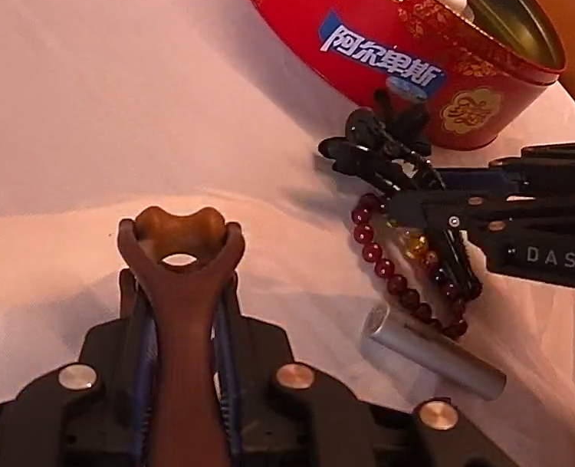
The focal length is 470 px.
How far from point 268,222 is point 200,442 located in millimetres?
141

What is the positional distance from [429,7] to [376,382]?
182 mm

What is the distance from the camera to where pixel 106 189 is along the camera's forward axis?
0.587 ft

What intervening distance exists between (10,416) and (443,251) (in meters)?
0.215

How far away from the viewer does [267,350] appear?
0.091 meters

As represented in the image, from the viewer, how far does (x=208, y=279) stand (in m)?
0.110

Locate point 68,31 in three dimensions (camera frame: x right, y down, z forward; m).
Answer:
(-0.110, -0.103, 0.205)

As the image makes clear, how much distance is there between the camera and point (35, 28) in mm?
197

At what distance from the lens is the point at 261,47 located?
0.264m

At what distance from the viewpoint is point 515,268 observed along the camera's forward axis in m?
0.159

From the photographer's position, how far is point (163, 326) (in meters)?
0.096

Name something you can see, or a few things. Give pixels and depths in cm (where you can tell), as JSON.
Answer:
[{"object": "clip", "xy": [382, 146], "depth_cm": 22.6}, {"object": "silver tube", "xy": [432, 353], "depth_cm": 20.4}, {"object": "red tin", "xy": [351, 38], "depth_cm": 24.8}, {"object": "brown wooden massage roller", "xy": [186, 360], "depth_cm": 8.9}, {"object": "bracelet", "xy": [389, 276]}]

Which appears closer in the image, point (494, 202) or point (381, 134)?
point (494, 202)

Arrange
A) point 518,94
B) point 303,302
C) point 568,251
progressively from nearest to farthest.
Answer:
point 568,251, point 303,302, point 518,94

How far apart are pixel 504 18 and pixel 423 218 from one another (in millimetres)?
298

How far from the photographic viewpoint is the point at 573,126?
459mm

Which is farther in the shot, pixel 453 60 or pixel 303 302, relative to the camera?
pixel 453 60

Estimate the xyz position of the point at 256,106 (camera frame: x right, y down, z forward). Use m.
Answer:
(-0.015, -0.066, 0.239)
